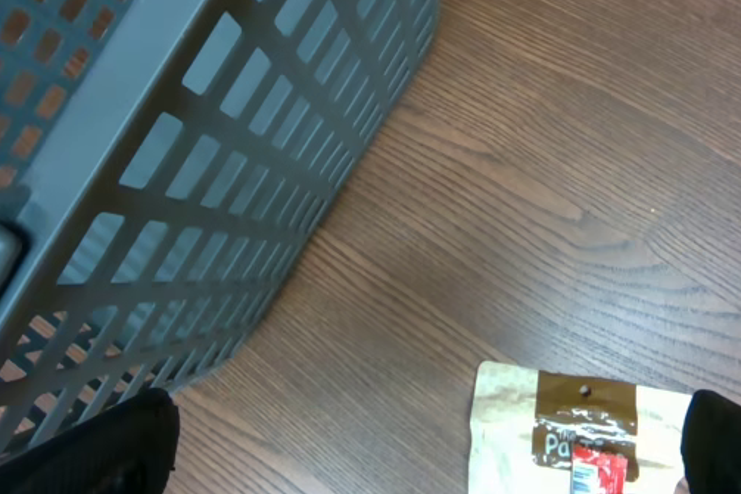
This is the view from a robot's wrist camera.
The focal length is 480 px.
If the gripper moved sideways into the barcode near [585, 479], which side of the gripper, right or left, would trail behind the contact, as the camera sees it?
left
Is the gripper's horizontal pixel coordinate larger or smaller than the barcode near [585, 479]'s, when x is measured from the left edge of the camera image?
smaller
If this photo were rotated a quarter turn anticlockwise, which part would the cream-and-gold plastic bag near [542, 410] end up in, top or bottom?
top
